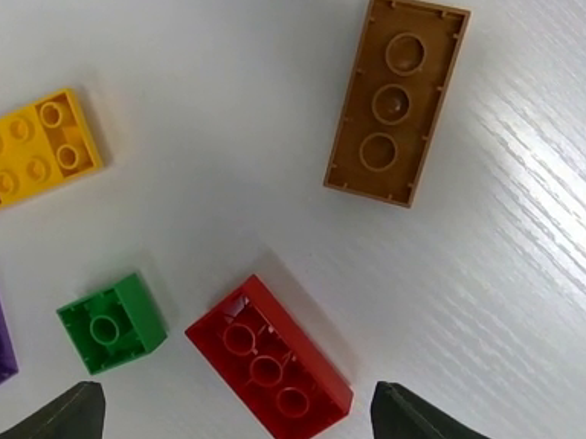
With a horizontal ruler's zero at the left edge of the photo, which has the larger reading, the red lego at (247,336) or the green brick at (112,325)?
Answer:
the red lego
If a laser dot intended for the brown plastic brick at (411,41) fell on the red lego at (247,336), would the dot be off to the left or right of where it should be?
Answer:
left
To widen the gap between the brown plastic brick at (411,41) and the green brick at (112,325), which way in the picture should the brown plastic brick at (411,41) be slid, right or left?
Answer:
right
